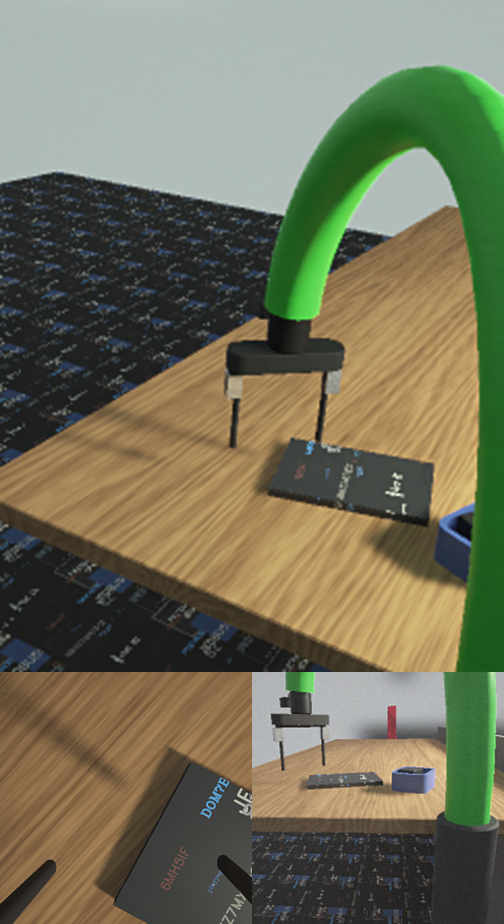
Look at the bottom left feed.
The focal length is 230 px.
Question: sideways move needed to align with the book, in inches? Roughly is fine. Use a full sentence.
Answer: The lateral shift required before the jaws line up with the book is 2 in right.

Question: Question for the scene: gripper goes 3.3 in ahead in its facing direction — is the book still beyond it?
Answer: no

